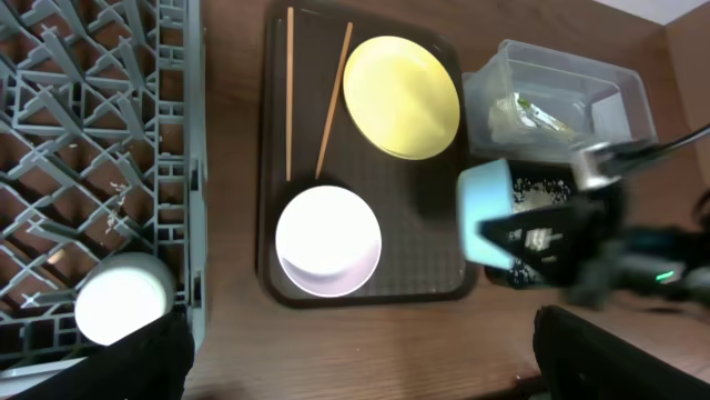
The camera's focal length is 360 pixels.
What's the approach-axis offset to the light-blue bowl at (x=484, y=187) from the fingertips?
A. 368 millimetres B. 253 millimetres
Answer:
B
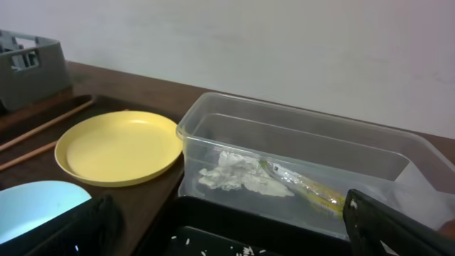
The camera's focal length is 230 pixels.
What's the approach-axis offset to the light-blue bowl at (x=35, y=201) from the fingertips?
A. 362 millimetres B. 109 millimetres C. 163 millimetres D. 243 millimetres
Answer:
B
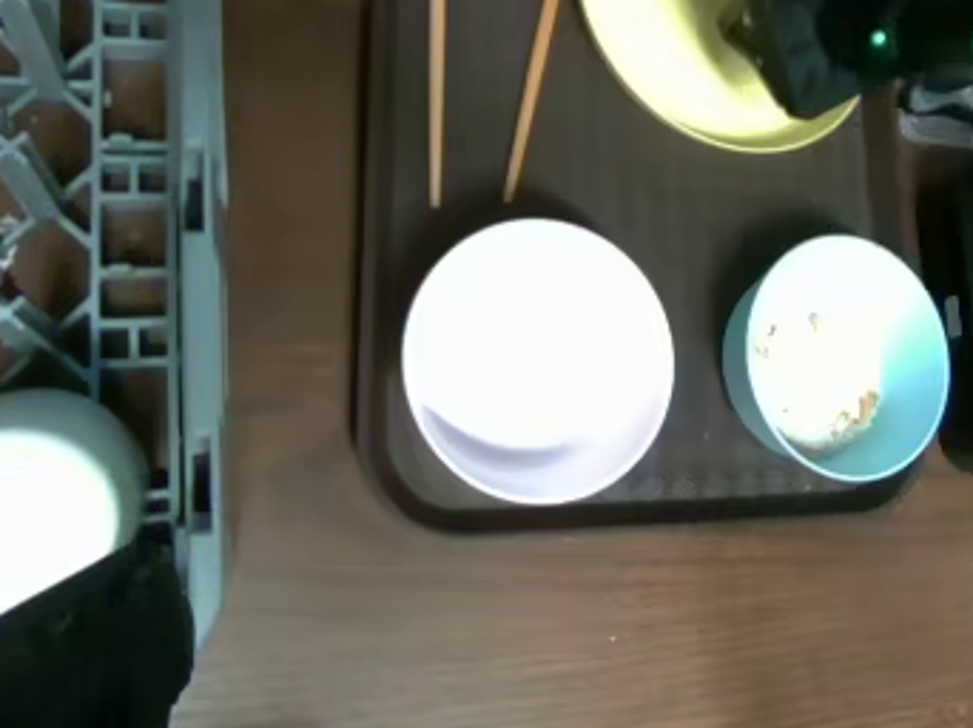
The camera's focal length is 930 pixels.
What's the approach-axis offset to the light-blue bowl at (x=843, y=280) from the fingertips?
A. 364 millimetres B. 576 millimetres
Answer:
A
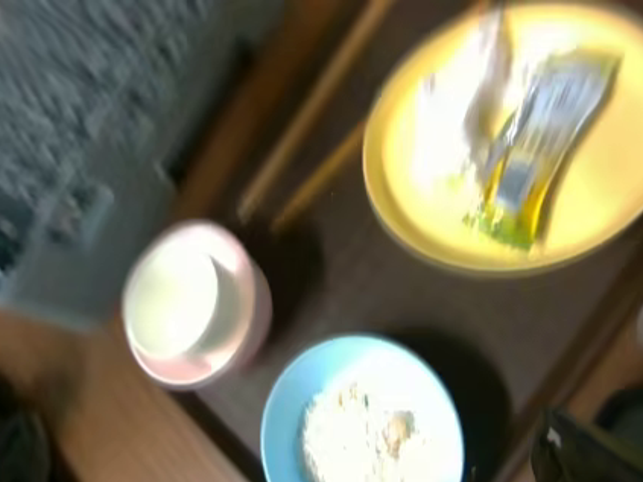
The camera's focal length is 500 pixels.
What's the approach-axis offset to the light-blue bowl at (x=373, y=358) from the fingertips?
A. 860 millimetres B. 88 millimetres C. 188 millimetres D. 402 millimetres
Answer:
C
